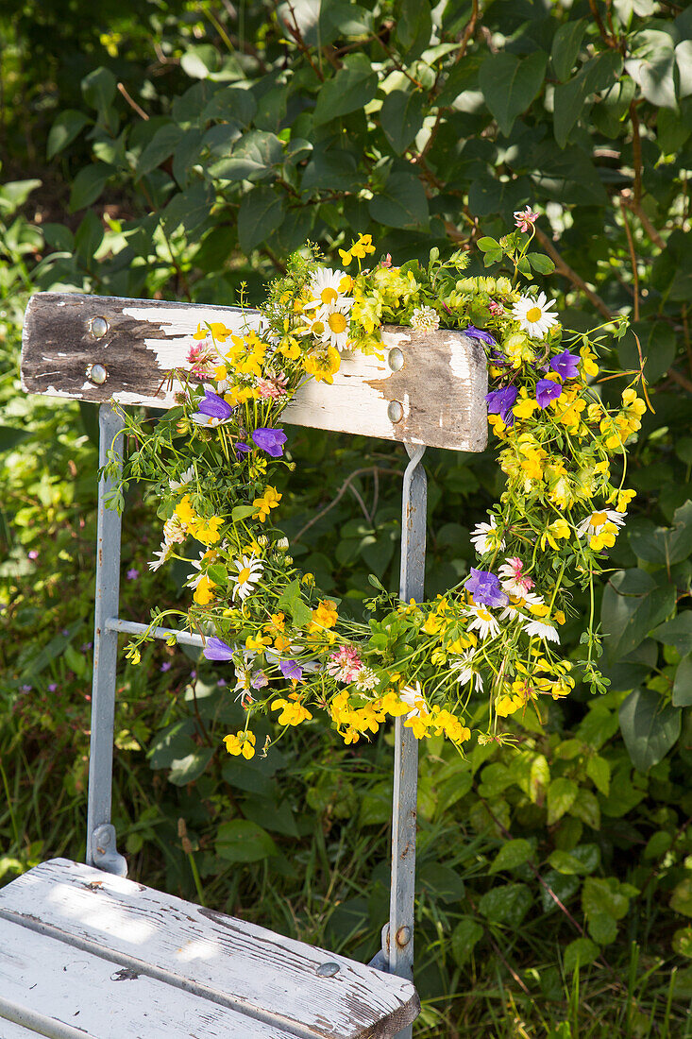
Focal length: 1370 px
Q: Of pixel (x=650, y=696) and the wildflower wreath at (x=509, y=549), which has the smaller depth? Answer in a sentence.
A: That would be the wildflower wreath at (x=509, y=549).
Q: How much larger is the depth of pixel (x=358, y=877) than that of the weathered wood plank at (x=343, y=404)? Tell me briefly.
A: by 423 millimetres
Q: How far does pixel (x=210, y=436) lie from the point of view of this shot? Tell me briefly.
A: 1005 millimetres, roughly.
Q: what depth is pixel (x=159, y=313) at
Answer in a sentence.
A: The camera is 1065 millimetres from pixel (x=159, y=313).
Q: Measure the wildflower wreath at (x=509, y=549) to the weathered wood plank at (x=343, y=404), straight line. Tell me briefly.
A: Around 162 millimetres, point to point.
Q: In three-dimensional space, how far apart are pixel (x=650, y=696) and pixel (x=159, y=313)? Tell me briefly.
A: About 526 millimetres.
